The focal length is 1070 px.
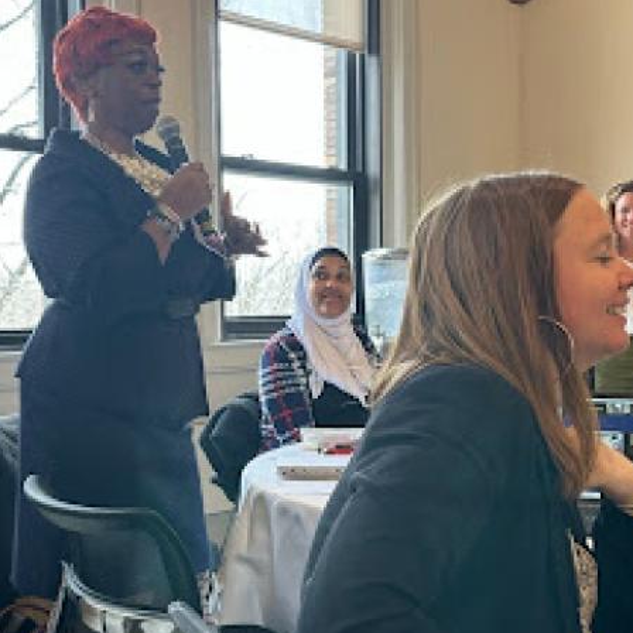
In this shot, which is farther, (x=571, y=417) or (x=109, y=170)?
(x=109, y=170)

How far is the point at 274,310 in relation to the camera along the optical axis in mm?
4709

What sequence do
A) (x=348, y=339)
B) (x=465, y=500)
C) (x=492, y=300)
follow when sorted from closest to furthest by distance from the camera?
(x=465, y=500), (x=492, y=300), (x=348, y=339)

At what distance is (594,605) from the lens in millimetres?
1231

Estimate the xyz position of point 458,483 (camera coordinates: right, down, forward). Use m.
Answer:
(0.12, 0.14, 0.88)

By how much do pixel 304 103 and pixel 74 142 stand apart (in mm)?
3033

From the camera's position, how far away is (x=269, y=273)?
15.4ft

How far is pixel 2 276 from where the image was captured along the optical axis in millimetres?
3667

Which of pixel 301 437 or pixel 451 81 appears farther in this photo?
pixel 451 81

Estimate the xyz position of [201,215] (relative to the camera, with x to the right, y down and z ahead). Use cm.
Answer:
(-23, -20, 212)

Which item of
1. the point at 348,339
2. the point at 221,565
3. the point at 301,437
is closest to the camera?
the point at 221,565

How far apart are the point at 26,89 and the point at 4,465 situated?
1.86 meters

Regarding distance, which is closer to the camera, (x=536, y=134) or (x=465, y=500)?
(x=465, y=500)

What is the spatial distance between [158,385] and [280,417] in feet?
3.22

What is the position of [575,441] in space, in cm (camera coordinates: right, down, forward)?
(26, 13, 111)

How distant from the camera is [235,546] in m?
1.85

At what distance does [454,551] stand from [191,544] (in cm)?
116

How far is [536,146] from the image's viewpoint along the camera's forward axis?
5908mm

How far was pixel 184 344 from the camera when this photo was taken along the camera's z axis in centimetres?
198

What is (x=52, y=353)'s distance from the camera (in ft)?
6.12

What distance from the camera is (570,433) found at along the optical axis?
111 cm

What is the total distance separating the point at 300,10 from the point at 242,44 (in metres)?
0.38

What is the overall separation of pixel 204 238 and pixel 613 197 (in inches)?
114
